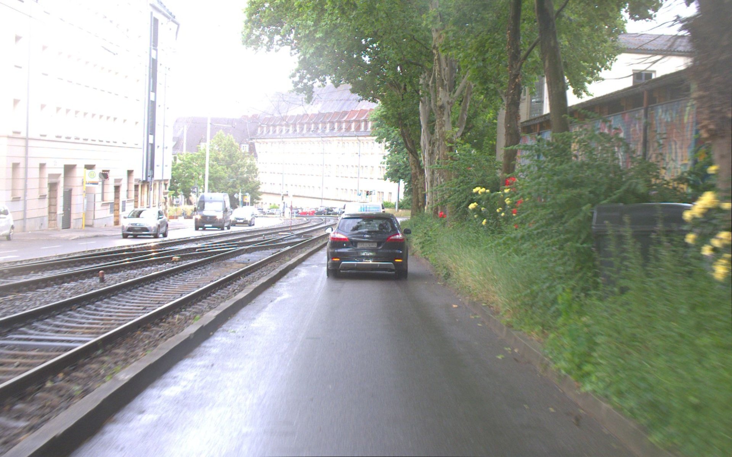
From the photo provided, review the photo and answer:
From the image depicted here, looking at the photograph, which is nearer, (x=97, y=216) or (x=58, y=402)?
(x=58, y=402)

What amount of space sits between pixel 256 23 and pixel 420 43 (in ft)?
87.5

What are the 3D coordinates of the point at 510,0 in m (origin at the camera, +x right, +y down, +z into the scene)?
(3.95, -5.98, 35.14)

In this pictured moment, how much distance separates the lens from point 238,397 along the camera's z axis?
38.0ft

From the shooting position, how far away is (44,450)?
9.08m

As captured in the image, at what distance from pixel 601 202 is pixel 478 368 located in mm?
2828

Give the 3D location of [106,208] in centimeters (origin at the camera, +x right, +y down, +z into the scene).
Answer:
(-1523, -91, 7728)

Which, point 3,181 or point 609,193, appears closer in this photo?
point 609,193

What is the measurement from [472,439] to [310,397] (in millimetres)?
2283

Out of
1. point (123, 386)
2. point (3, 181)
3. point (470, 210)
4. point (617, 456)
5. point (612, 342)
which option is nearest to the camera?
point (617, 456)

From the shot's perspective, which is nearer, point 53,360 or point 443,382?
point 443,382

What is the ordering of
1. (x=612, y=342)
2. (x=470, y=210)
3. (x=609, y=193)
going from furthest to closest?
(x=470, y=210) → (x=609, y=193) → (x=612, y=342)

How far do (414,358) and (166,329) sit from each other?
13.7ft

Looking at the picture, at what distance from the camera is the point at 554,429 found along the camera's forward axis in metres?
10.1

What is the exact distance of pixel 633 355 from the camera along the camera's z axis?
1049cm

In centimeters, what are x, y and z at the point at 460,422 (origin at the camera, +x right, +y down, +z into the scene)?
(77, 158, 1042)

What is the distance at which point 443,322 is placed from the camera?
18.8 m

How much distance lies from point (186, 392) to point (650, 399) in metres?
4.79

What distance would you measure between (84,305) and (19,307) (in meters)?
1.10

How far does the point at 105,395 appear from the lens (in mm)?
11537

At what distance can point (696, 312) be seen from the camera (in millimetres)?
8906

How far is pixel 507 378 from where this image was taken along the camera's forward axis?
42.6 feet

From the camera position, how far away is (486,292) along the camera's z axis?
19.1m
